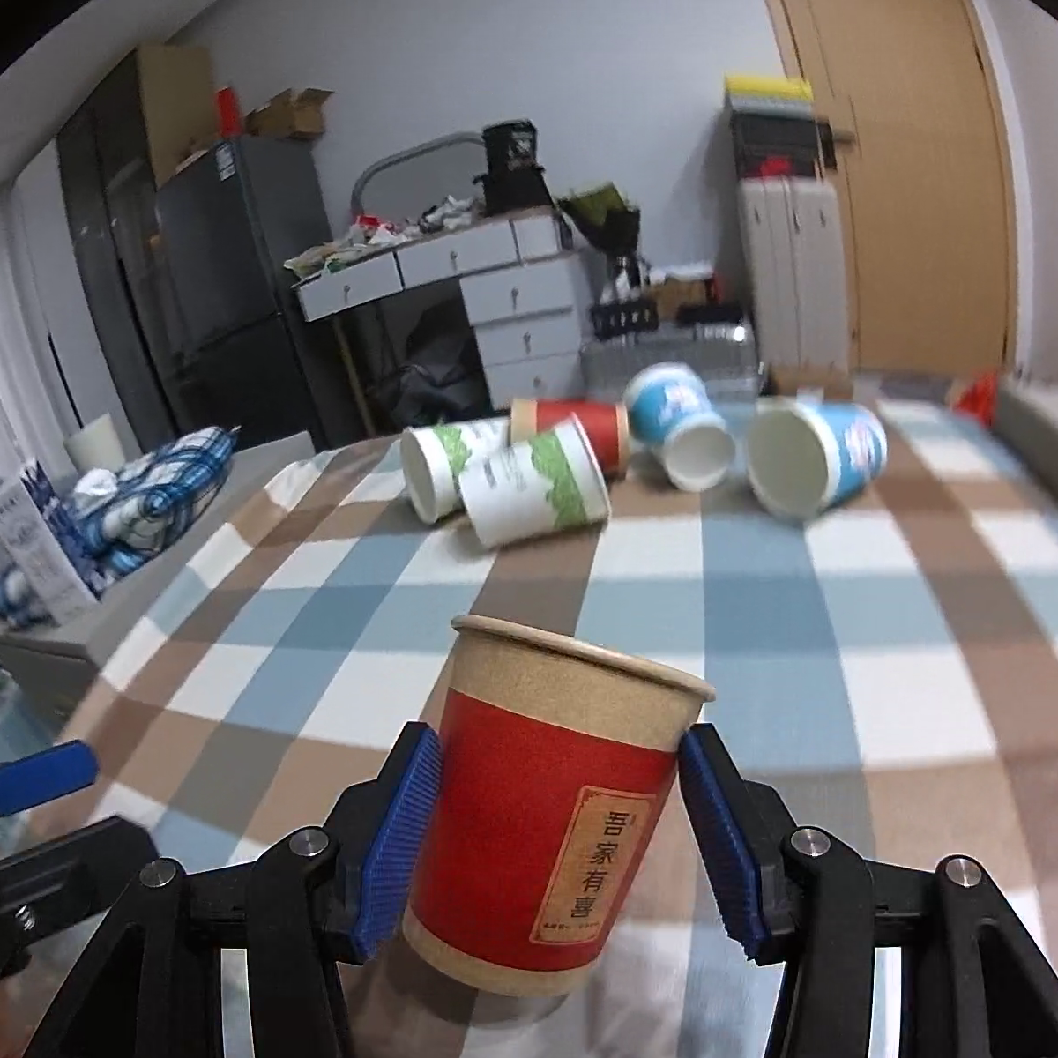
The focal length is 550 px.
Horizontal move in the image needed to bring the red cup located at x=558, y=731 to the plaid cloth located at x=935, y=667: right.
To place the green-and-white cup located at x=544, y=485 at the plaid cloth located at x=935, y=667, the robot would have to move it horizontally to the right in the image.
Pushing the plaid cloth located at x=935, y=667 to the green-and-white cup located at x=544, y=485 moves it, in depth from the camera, farther
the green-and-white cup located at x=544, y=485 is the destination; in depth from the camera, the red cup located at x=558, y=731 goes farther
